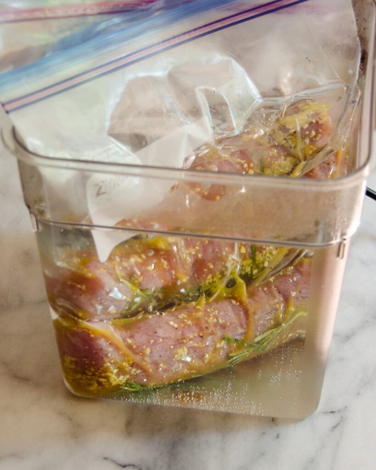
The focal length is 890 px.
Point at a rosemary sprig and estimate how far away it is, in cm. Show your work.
Pixel: (260, 341)
Opposite edges: (227, 364), (305, 312)
Size in pixels = √((305 − 227)² + (364 − 312)²) = 94 px
True size ≈ 7.0 cm
Depth = focal length × true size / size in pixels = 890 × 7.0 / 94 = 66.3 cm
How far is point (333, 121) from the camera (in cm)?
66.4
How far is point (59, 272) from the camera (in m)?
0.622
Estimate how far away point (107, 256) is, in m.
0.609
